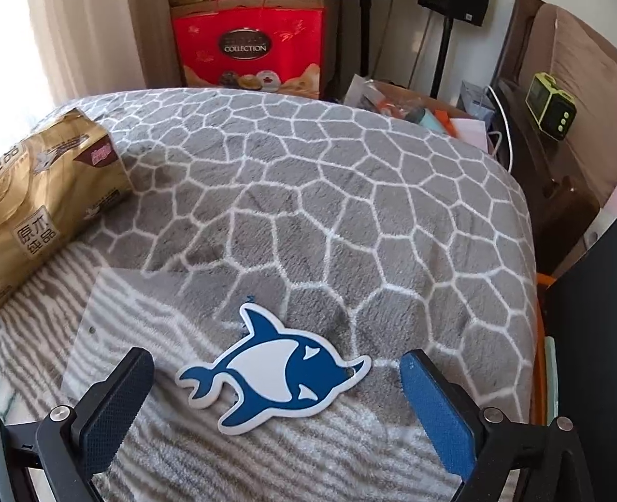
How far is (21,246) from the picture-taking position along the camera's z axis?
0.345 feet

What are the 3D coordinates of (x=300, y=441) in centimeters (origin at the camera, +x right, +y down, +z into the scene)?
(-0.1, 6.8, 9.2)

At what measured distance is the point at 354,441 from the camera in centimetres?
9.3

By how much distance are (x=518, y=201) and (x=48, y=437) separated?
0.30 m

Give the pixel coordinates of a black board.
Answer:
[612, 331]

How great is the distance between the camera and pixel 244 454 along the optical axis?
87mm

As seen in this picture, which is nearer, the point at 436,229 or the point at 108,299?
the point at 108,299

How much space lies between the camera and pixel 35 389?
0.08 m

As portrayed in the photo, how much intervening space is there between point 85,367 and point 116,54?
2.069 ft

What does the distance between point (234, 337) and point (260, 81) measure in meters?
0.63

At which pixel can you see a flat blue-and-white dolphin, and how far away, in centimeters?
(275, 379), 10.6 centimeters

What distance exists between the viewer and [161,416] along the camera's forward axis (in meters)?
0.09

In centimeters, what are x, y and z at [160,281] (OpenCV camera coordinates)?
(-7.1, 1.4, 13.0)

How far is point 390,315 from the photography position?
127 millimetres

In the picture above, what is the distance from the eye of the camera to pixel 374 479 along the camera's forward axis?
83 mm

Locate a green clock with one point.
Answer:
(549, 104)

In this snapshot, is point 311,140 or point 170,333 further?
point 311,140

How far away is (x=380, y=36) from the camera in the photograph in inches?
29.85

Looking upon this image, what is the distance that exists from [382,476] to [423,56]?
105.1cm

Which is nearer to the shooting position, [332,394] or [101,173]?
[332,394]
